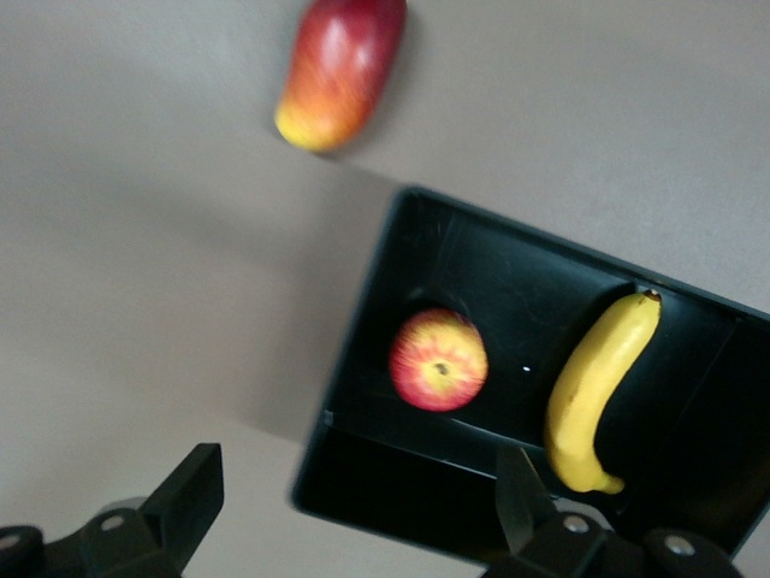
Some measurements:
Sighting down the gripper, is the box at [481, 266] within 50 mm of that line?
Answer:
no
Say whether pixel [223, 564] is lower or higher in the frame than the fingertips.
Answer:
lower
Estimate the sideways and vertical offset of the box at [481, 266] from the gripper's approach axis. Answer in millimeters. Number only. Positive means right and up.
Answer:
86, 65
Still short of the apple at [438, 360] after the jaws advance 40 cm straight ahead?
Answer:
no
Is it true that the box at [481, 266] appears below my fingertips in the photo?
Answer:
no
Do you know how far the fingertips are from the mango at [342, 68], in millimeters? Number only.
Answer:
237
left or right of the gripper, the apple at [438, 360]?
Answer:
right
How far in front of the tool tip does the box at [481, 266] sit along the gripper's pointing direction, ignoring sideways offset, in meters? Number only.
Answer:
0.222
